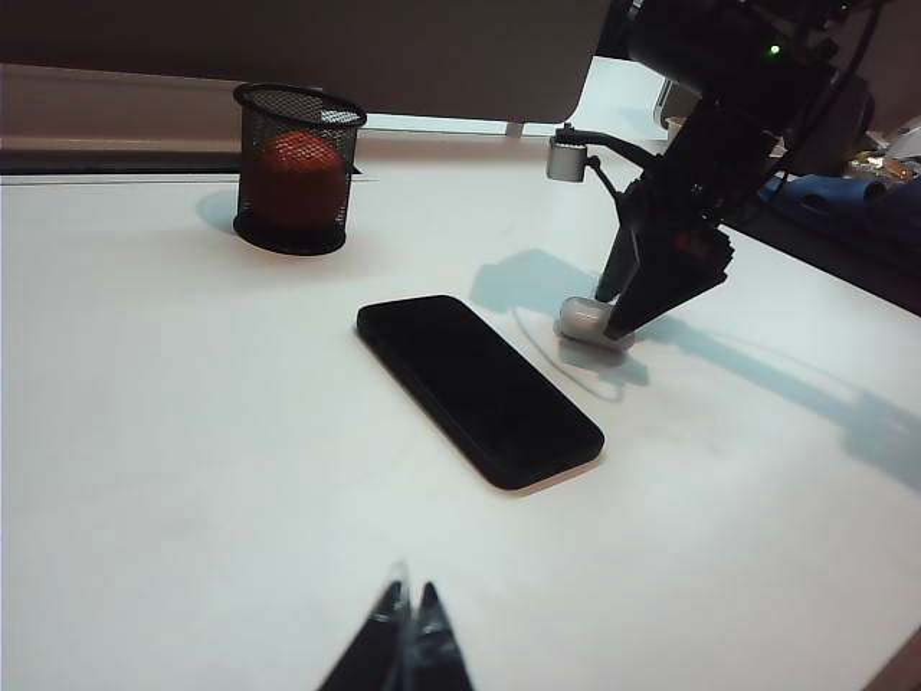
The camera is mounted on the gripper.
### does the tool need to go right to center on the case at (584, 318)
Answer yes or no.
Yes.

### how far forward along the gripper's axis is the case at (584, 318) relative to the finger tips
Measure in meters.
Around 0.344 m.

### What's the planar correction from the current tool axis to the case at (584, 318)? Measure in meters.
0.084 m right and 0.124 m down.

